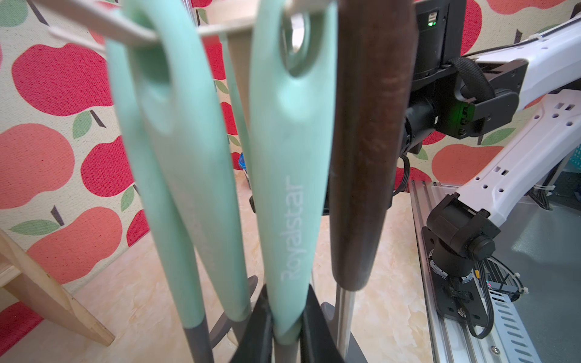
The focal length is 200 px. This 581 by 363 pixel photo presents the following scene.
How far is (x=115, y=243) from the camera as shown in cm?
54.2

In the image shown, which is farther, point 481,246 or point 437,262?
point 437,262

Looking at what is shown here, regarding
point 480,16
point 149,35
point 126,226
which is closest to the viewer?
point 149,35

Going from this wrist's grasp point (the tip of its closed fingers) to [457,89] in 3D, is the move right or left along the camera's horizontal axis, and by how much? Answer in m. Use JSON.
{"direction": "right", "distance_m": 0.149}

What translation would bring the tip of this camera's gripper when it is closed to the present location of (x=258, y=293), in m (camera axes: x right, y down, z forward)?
(-0.059, 0.177, 0.330)

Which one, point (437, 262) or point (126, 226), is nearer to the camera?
point (437, 262)

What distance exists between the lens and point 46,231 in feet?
1.407

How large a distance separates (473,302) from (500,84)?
1.148ft

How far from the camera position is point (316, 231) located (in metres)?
0.066

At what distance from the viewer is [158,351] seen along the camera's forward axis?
34.7 cm

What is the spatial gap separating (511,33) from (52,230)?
3.458 ft

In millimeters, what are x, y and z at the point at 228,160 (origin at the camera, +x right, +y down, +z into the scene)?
(-18, -5, 62)

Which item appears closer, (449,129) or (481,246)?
(449,129)

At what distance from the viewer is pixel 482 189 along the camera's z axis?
325 millimetres

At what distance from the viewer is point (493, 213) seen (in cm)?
30.5

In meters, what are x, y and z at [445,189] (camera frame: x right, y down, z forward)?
(0.477, 0.034, 0.608)

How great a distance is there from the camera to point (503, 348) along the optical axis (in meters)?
0.304

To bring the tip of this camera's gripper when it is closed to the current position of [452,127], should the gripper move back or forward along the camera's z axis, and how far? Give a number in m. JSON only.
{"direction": "forward", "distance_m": 0.097}

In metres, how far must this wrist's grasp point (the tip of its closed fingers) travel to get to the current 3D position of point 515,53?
0.305

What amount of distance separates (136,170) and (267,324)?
0.065 m

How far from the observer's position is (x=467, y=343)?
1.030 ft

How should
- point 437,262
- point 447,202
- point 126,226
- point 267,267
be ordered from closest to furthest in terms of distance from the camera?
1. point 267,267
2. point 447,202
3. point 437,262
4. point 126,226

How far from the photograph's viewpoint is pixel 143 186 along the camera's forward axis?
0.216ft

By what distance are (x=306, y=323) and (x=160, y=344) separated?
16.88 inches

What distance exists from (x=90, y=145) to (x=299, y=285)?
0.639 metres

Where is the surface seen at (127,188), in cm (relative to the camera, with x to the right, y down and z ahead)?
(-44.0, 2.9, 56.1)

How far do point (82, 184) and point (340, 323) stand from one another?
2.082 ft
